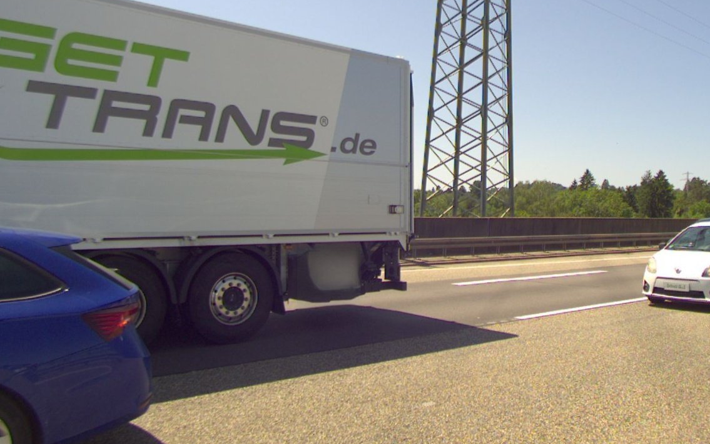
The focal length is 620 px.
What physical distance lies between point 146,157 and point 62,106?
893 millimetres

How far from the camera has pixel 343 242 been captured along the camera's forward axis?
354 inches

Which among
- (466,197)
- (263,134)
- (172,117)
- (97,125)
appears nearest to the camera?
(97,125)

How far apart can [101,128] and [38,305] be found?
3.45m

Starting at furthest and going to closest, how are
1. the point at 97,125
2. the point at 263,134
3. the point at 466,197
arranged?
the point at 466,197, the point at 263,134, the point at 97,125

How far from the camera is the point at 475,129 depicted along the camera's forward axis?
59136 millimetres

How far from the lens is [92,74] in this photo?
6.48 m

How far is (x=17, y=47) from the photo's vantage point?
611 centimetres

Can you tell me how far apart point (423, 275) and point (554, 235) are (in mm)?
9757

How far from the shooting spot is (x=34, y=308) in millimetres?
3439

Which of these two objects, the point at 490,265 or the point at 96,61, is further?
the point at 490,265

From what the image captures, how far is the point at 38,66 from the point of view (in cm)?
620

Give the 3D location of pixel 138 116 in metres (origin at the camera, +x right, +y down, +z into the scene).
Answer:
(-2.24, -1.06, 6.72)

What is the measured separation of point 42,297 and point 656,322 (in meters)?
8.02

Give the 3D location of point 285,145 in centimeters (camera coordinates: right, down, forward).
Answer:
(-84, -90, 773)

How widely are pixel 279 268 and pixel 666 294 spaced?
6614 millimetres

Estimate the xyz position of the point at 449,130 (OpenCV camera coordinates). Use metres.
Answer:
(8.46, -7.80, 54.65)

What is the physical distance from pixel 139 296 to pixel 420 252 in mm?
17407

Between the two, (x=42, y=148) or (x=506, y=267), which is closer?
(x=42, y=148)

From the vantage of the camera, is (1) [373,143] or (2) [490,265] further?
(2) [490,265]

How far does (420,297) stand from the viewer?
11418 mm

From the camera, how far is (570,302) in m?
10.6

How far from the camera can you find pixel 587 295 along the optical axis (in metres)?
11.6
